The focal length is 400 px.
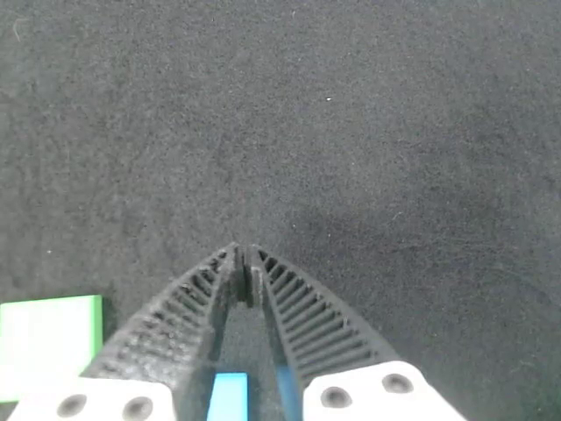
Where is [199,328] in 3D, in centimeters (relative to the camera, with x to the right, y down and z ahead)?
(-1.8, 2.9, 9.2)

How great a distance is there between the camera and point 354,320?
0.308 feet

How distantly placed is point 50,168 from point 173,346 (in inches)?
4.85

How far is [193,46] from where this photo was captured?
0.185 metres

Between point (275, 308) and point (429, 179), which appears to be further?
point (429, 179)

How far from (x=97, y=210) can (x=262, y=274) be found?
91 mm

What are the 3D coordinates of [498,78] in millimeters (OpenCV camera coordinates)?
(101, -57, 181)

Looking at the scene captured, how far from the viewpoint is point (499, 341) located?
15.7 centimetres

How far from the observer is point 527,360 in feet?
0.509

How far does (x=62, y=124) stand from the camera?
6.96 inches

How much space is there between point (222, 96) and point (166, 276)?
0.269 feet

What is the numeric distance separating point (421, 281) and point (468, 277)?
0.019 meters

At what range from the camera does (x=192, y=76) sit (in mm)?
181

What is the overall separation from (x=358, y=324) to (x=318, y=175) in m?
0.088

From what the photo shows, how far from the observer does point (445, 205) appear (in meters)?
0.168

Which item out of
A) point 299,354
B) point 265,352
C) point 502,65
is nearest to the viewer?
point 299,354

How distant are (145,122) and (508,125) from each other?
16.0 centimetres

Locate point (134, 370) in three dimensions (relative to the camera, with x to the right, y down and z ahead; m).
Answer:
(-0.028, 0.033, 0.081)

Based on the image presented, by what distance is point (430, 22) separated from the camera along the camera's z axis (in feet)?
0.614

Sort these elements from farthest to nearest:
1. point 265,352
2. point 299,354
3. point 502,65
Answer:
point 502,65 → point 265,352 → point 299,354

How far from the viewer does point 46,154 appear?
174mm

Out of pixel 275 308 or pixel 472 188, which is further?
pixel 472 188
